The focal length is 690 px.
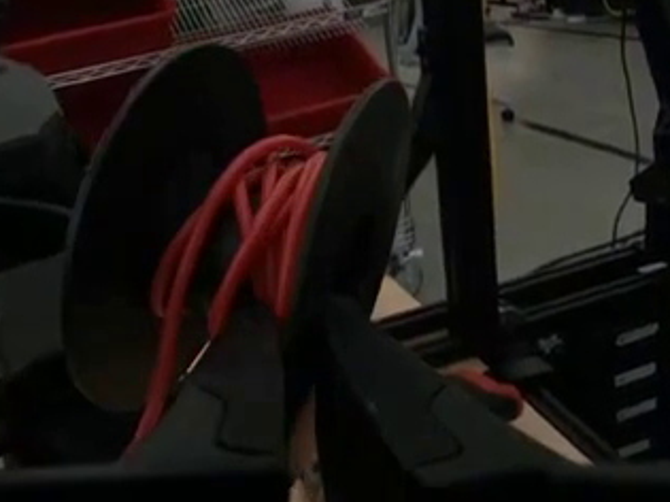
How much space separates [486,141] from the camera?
1.837 ft

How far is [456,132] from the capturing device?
0.547m

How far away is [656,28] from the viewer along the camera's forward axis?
639mm

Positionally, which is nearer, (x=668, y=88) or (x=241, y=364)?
(x=241, y=364)

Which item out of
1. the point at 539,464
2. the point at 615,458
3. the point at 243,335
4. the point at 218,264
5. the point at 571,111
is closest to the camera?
the point at 539,464

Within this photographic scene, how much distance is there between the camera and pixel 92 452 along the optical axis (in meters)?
0.233

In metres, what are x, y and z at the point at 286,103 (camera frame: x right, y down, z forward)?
(-0.148, -0.437, 2.016)

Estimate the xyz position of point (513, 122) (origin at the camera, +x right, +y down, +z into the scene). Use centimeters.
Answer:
(100.7, -74.1, 406.0)

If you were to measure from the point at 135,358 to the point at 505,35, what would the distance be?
18.593ft

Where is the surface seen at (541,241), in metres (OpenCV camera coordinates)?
(0.761, -0.040, 2.696)

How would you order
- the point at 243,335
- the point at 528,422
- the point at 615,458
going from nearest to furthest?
1. the point at 243,335
2. the point at 615,458
3. the point at 528,422

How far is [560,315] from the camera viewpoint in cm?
65.4

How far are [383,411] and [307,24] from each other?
201.7 centimetres

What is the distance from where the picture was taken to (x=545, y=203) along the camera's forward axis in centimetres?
299.3

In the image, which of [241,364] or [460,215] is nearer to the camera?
[241,364]

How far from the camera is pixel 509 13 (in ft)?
19.348

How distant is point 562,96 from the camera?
4352 mm

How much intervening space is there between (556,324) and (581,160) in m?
2.946

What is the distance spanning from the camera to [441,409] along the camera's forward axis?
0.237ft

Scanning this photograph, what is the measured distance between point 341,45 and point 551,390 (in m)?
1.621

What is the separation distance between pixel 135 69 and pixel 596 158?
2.405 meters

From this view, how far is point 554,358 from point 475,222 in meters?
0.167

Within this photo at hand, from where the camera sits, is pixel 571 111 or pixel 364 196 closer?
pixel 364 196
